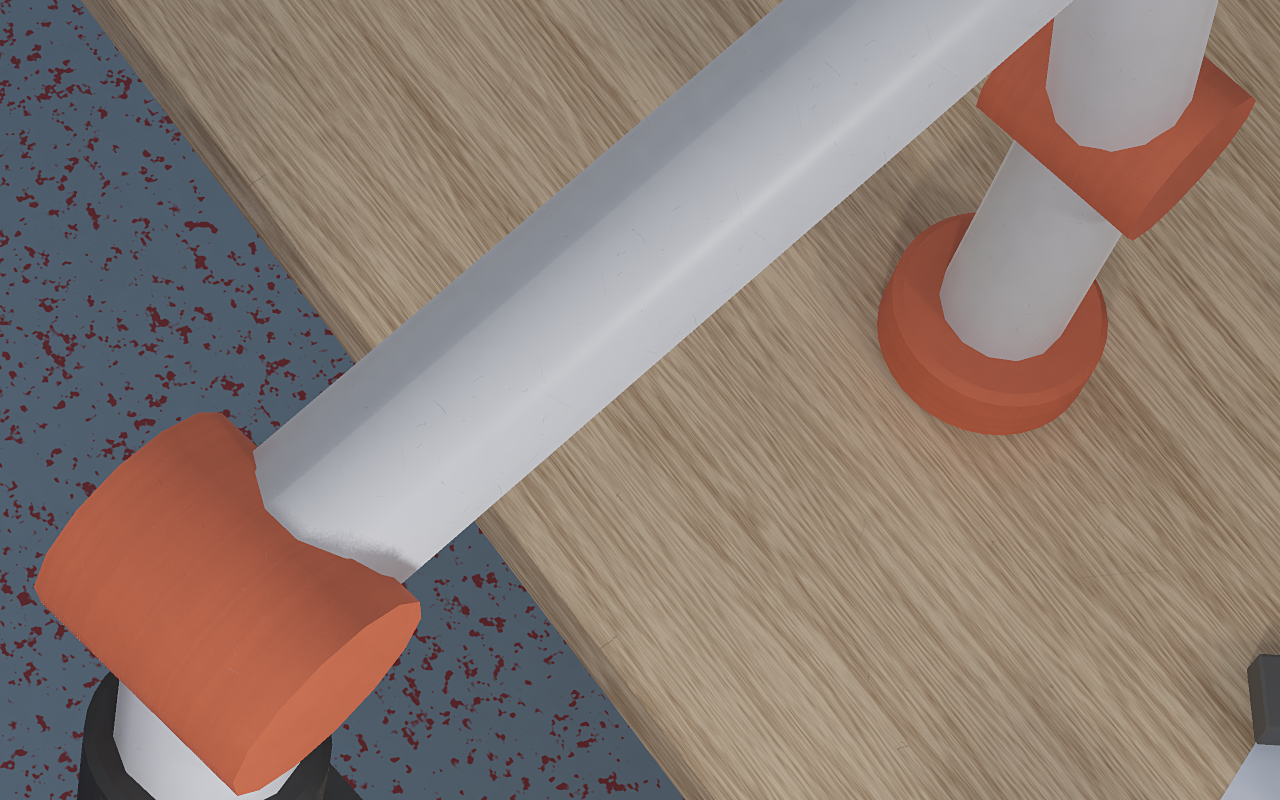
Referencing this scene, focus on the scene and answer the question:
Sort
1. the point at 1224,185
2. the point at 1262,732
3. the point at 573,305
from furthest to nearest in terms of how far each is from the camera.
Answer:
the point at 1224,185, the point at 1262,732, the point at 573,305

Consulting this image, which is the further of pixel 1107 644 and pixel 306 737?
pixel 1107 644

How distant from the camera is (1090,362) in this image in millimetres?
1484

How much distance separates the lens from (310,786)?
3.346 ft

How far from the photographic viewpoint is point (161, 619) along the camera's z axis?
36.86 inches

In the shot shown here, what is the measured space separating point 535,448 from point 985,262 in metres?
0.50

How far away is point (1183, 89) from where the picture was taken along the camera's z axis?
1.26 meters

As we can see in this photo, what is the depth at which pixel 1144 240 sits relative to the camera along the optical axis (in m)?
1.56

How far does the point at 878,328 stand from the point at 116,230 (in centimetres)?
83.0

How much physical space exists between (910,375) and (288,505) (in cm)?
57.9

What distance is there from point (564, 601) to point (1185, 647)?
27.1 cm

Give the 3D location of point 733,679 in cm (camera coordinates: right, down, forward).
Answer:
(3.9, 11.7, 141.8)

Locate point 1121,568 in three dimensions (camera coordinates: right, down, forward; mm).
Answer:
(209, 73, 1478)

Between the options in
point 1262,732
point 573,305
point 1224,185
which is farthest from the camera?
point 1224,185

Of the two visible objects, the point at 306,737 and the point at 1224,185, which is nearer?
the point at 306,737

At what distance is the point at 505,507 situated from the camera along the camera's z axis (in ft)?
4.71

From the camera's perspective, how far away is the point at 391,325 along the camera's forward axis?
1.47 m

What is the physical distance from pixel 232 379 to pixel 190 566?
4.069 feet

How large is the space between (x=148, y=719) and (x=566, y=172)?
585 millimetres

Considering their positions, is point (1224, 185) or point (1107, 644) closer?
point (1107, 644)

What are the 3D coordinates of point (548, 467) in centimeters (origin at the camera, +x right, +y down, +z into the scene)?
(-3.9, 2.9, 144.9)

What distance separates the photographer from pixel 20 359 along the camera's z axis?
2145 millimetres

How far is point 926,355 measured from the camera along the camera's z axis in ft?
4.83
